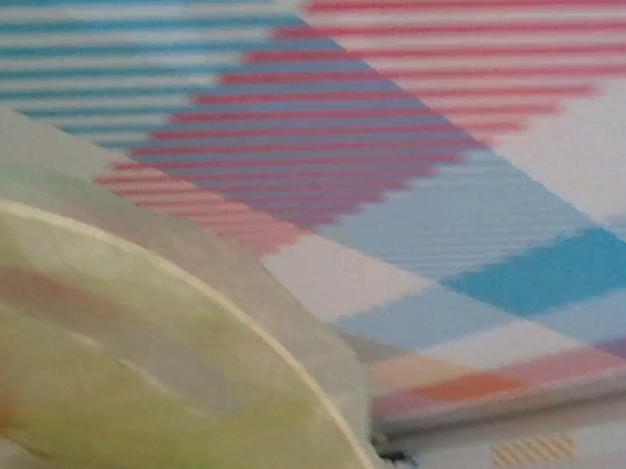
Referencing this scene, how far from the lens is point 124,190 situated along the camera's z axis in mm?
248

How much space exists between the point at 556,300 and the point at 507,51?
8.41 inches

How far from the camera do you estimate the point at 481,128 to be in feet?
0.707

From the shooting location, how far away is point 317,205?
260mm

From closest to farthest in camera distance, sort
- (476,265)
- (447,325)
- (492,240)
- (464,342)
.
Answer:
1. (492,240)
2. (476,265)
3. (447,325)
4. (464,342)

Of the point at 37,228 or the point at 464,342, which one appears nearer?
the point at 37,228

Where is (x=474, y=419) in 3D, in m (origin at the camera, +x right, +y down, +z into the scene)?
(0.154, 0.176, 0.610)

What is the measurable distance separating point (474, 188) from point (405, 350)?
0.718ft

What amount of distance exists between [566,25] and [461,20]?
0.028m

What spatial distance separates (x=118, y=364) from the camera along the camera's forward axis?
20.5cm

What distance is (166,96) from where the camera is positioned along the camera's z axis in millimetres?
199

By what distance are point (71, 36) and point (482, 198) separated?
0.511 ft

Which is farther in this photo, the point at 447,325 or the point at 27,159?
the point at 447,325

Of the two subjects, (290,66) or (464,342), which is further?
(464,342)

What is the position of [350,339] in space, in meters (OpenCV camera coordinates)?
(0.024, 0.067, 0.418)

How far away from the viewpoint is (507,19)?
17.3cm

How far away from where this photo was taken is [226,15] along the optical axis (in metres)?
0.172

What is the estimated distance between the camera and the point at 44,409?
0.232 meters

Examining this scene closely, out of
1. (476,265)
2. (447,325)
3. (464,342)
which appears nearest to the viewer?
(476,265)

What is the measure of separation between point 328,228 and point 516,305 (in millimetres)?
147

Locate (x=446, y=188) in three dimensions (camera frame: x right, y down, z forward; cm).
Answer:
(5.0, -1.7, 24.9)

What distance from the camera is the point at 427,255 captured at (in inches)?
11.93

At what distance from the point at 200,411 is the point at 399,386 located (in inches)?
14.00
